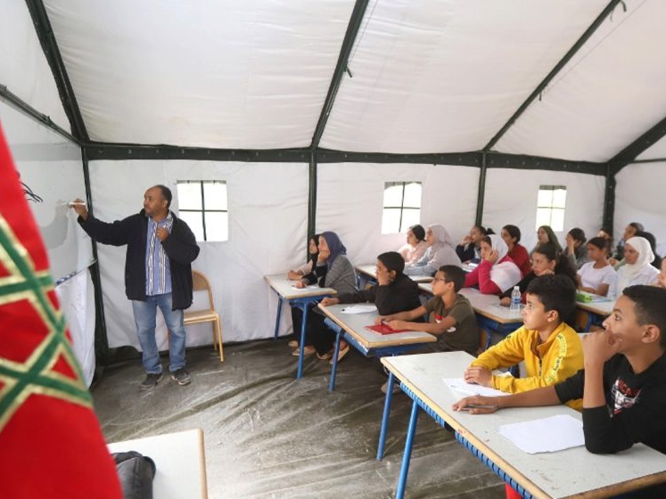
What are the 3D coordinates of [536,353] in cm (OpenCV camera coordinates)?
(92, 47, 189)

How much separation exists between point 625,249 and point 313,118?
310 centimetres

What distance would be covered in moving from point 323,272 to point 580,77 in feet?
10.4

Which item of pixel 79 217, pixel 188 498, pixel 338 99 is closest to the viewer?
pixel 188 498

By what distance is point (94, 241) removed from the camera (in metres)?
3.58

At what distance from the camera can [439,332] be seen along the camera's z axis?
2.68 metres

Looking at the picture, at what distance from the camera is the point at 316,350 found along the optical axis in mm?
4057

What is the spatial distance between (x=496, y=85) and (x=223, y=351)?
3.68 meters

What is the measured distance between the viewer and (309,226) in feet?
14.5

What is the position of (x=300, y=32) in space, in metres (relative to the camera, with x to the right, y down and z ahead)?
(-0.23, -1.49, 2.84)

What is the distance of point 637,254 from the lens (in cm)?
366

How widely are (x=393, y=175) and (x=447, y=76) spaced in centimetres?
133

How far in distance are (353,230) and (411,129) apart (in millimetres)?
1236

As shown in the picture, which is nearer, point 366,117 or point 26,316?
point 26,316

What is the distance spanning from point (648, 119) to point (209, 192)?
546 centimetres

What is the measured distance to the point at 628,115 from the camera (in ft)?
16.6

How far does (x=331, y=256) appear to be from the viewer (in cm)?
415

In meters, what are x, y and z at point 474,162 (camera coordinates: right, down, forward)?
(1.76, -1.08, 5.16)

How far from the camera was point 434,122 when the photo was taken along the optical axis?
4.28 meters

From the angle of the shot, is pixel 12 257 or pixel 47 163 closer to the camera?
pixel 12 257

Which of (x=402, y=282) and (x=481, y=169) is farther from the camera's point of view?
(x=481, y=169)

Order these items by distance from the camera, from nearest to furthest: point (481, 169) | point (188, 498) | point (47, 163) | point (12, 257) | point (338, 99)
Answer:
point (12, 257) < point (188, 498) < point (47, 163) < point (338, 99) < point (481, 169)

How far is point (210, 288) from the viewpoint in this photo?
4.08 metres
